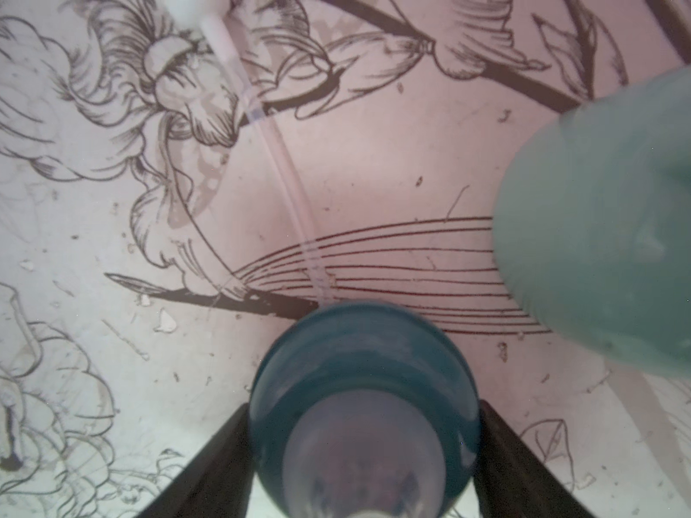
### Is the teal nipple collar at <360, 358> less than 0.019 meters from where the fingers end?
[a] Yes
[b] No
b

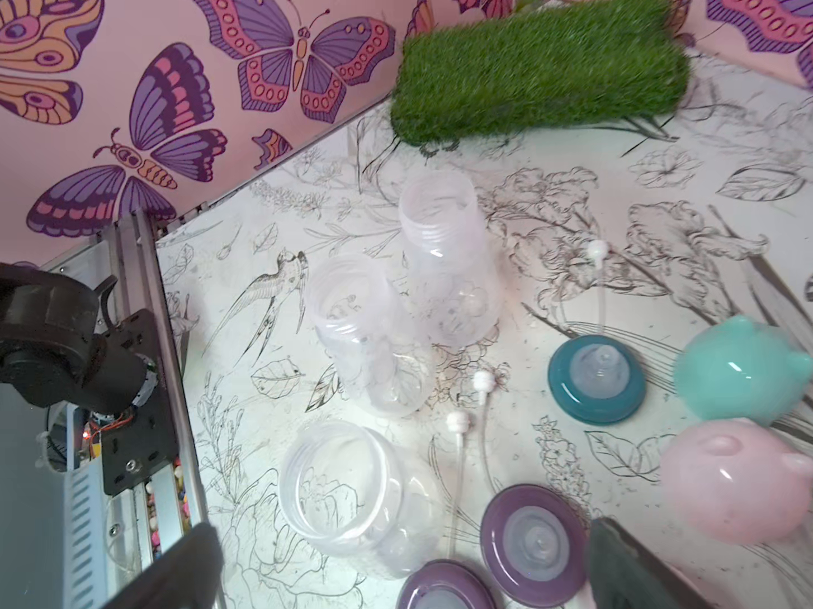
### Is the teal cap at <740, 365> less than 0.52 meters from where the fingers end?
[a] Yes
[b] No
a

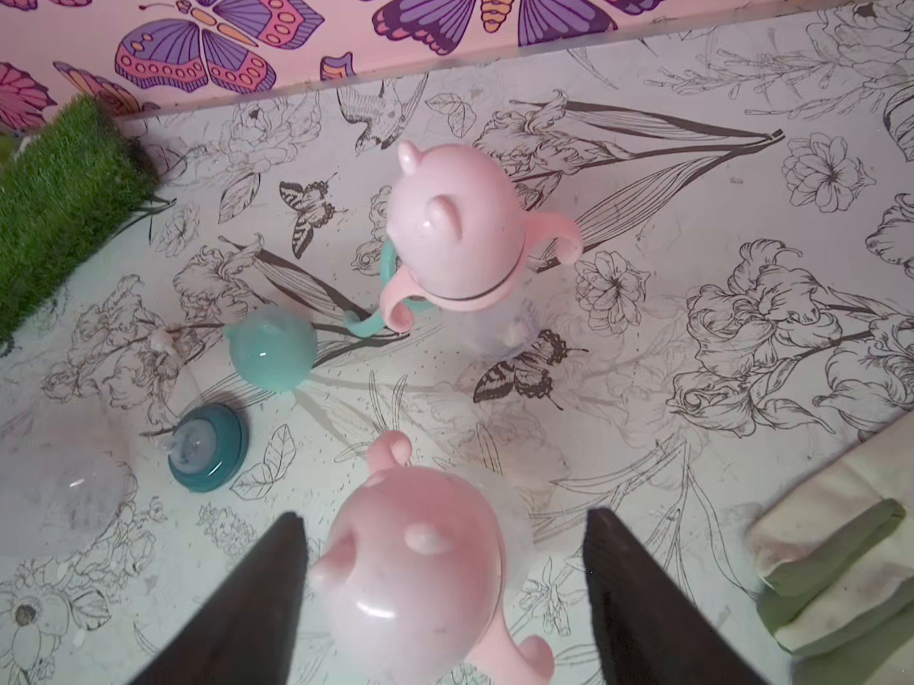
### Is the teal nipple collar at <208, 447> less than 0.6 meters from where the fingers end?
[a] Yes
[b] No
a

